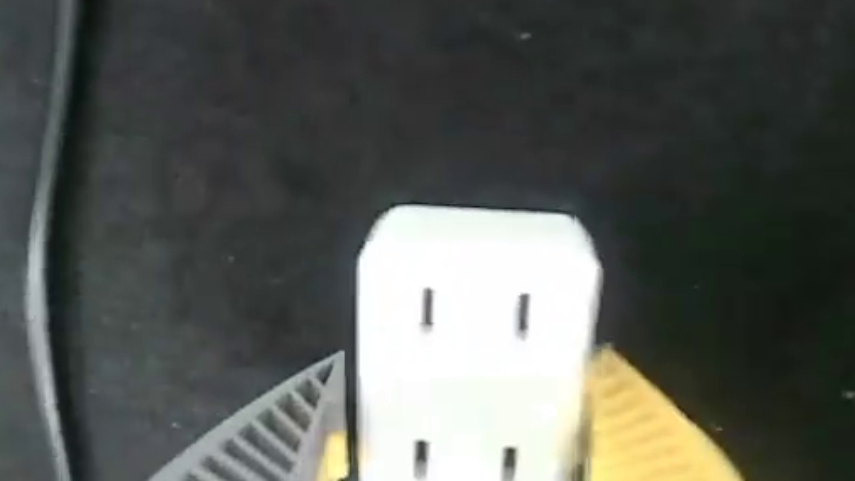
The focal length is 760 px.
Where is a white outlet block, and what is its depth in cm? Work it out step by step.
Position in the image: (479, 287)
Opposite edges: (357, 390), (582, 401)
Size in the image = √((582 − 357)² + (401 − 390)²) = 225 px
Real size ≈ 3.5 cm
Depth = focal length × real size ÷ size in the image = 760 × 3.5 ÷ 225 = 11.8 cm
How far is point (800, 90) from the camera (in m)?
0.13
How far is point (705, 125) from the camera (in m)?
0.14
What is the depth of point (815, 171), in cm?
13.4
